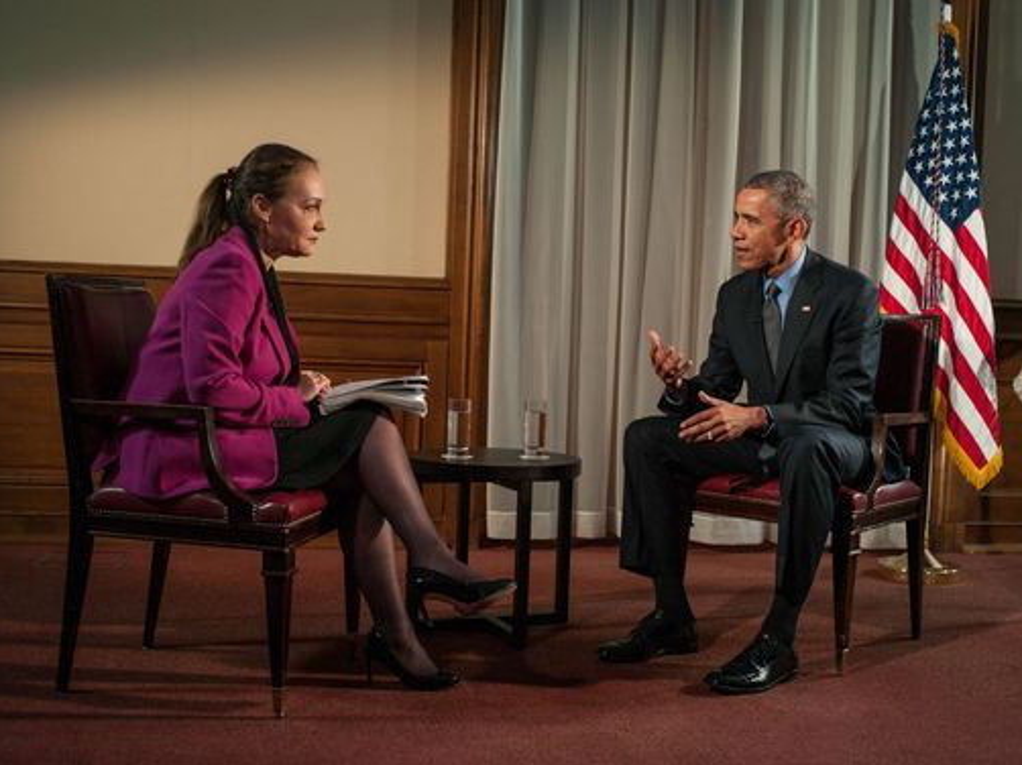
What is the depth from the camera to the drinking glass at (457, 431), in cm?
349.2
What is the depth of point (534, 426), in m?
3.539
